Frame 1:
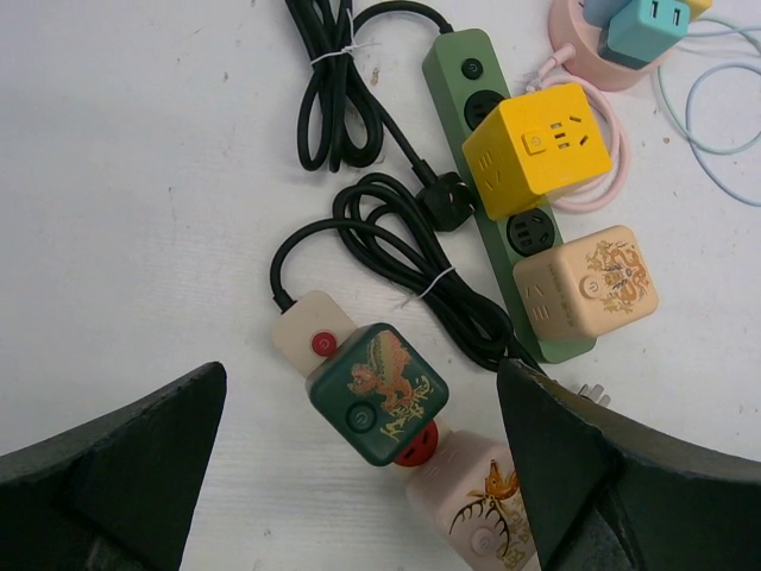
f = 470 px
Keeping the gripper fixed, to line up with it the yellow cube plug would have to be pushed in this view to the left.
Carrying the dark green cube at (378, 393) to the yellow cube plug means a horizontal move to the right in the frame.
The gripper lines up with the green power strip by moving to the right.
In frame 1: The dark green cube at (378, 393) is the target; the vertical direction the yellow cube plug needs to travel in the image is down.
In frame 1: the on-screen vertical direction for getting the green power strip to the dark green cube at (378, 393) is down
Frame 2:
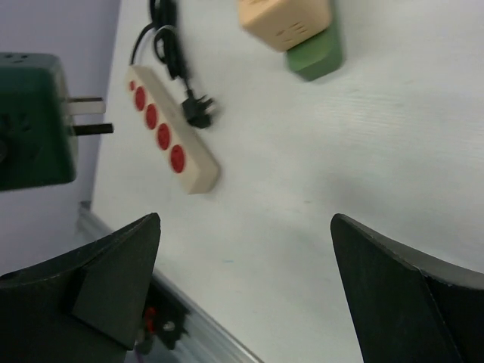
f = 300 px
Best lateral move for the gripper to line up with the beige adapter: right.
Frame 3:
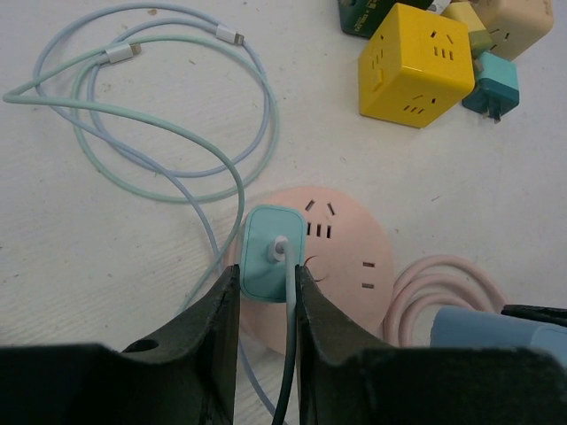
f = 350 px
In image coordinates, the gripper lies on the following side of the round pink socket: left.
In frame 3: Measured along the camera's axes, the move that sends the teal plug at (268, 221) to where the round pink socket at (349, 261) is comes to 4.5 centimetres to the right, 2.5 centimetres down and 5.4 centimetres forward.
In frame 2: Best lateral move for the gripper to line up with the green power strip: right.
